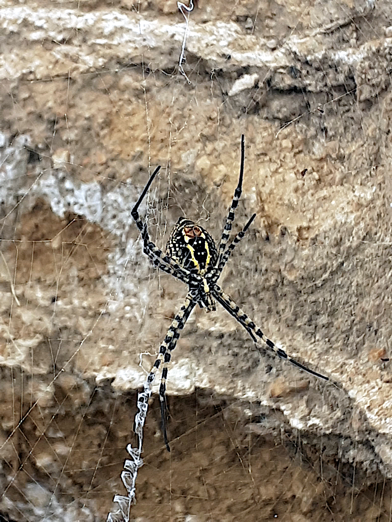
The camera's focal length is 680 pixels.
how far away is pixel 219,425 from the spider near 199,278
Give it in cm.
The distance is about 3.2 centimetres.

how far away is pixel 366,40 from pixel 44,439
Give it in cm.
The distance is about 10.3 centimetres.

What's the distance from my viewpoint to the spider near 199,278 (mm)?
Roughly 136 millimetres from the viewpoint.

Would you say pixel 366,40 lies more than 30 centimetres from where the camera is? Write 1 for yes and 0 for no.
0

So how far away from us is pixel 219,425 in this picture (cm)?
14.2 centimetres.

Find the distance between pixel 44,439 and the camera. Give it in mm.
Pixel 44,439 sits about 137 millimetres away.

